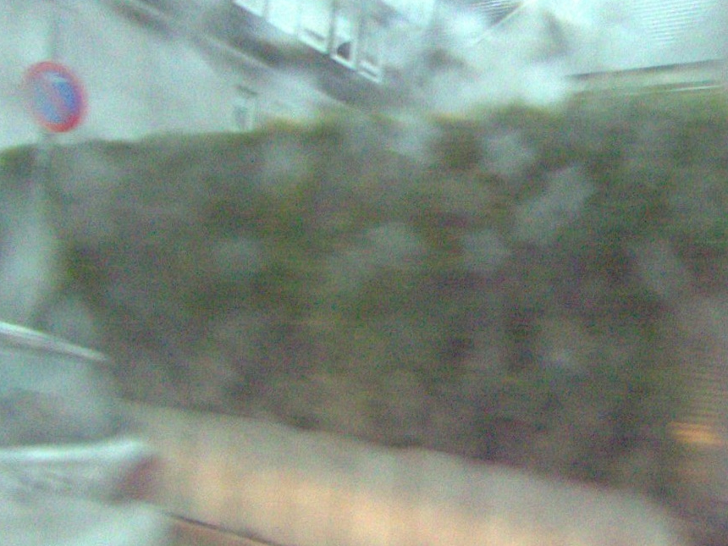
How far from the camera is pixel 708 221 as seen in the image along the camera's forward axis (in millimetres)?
4072

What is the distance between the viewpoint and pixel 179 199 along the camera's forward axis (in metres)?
6.32

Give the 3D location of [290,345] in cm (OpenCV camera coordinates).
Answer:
(-48, 47, 561)

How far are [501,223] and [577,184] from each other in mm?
472

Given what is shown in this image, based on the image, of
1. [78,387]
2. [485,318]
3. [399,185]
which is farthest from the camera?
[399,185]

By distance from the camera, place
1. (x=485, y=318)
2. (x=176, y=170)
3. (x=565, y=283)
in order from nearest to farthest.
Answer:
(x=565, y=283) → (x=485, y=318) → (x=176, y=170)

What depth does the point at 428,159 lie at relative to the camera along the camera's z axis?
16.3 ft

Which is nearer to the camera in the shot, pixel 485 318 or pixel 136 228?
pixel 485 318

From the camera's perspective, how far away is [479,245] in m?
4.71

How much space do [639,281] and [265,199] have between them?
265 cm

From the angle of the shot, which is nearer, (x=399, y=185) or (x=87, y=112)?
(x=399, y=185)

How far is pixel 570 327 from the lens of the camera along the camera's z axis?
434 centimetres

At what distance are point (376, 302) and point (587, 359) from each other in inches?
56.5

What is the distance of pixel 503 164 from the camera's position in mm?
4676

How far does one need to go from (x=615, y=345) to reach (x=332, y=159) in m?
2.20

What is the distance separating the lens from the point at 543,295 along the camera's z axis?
4.43 m

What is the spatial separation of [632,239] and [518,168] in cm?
77

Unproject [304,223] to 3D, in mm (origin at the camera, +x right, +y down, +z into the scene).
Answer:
(-372, -299, 5528)

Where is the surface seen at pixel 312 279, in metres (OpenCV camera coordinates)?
(-0.32, 0.04, 5.47)

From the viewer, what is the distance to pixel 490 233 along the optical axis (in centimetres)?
466

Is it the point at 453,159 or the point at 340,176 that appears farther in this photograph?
the point at 340,176

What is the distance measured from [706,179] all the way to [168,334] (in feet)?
13.1

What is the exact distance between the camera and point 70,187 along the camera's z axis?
737 centimetres
